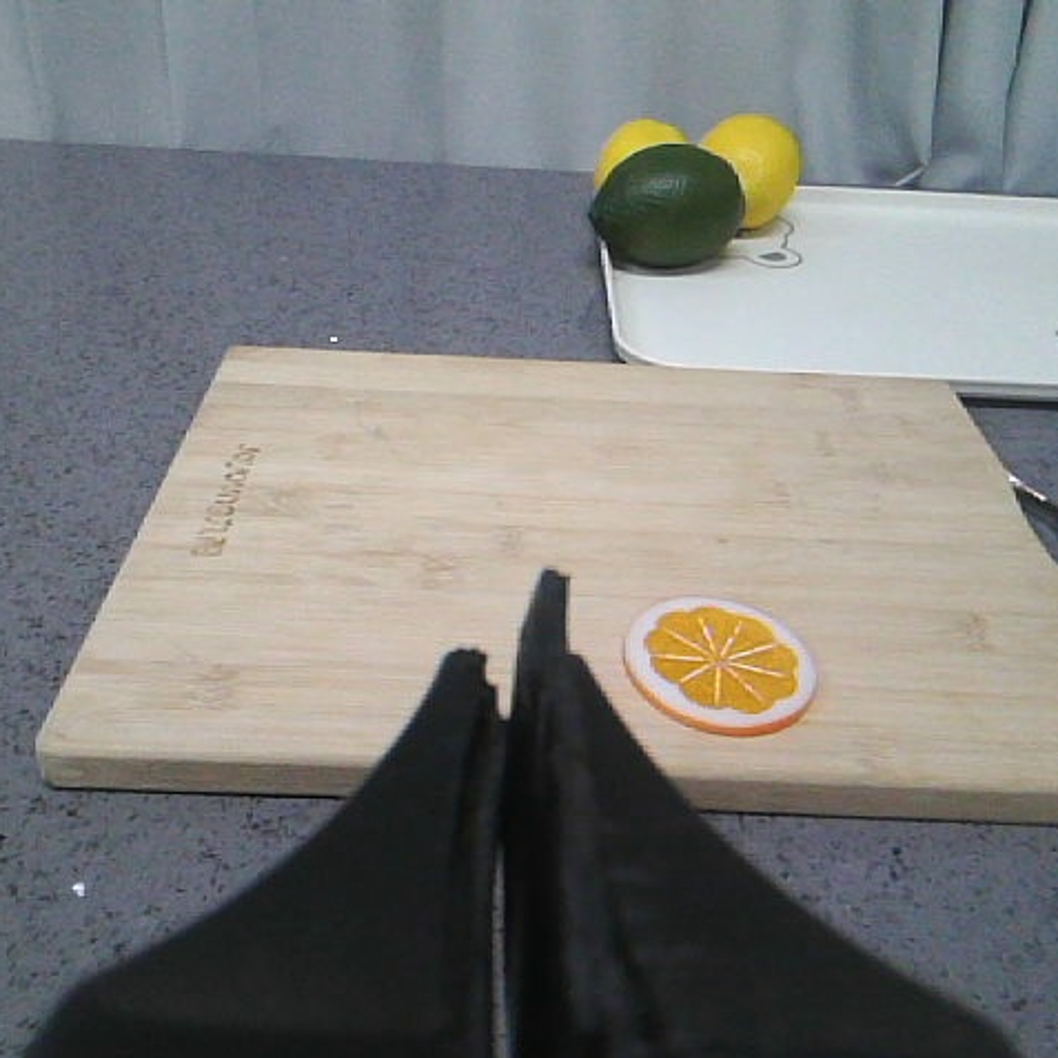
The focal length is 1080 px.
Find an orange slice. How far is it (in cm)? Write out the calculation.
Location: (713, 664)
Edges: (629, 636), (810, 696)
Span in pixels = √((810 - 629)² + (696 - 636)²) = 191 px
Actual span ≈ 5.7 cm
Distance = focal length × actual span / span in pixels = 1080 × 5.7 / 191 = 32.2 cm
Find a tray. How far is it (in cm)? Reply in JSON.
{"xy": [1008, 298], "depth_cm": 61.5}
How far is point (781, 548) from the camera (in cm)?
38.8
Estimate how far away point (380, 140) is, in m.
0.760
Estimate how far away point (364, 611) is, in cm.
34.9
